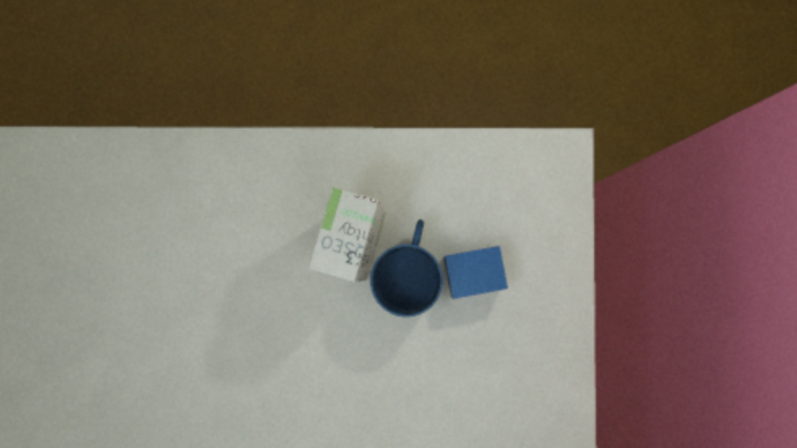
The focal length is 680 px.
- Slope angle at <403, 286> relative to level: 0 deg
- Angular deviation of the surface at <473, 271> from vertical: 90 deg
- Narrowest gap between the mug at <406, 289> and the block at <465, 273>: 1.0 cm
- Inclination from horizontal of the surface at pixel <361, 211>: 0 deg
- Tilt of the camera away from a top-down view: 4 deg
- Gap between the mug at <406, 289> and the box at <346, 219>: 1.0 cm
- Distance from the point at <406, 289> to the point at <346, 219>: 21.4 cm
